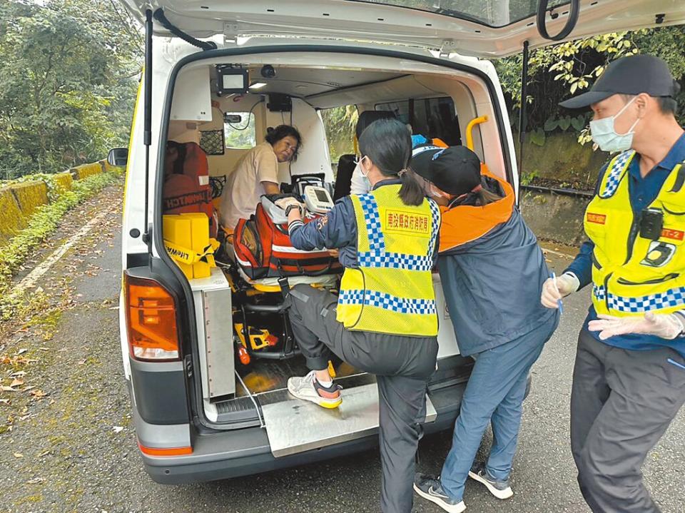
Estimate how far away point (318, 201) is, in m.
2.877
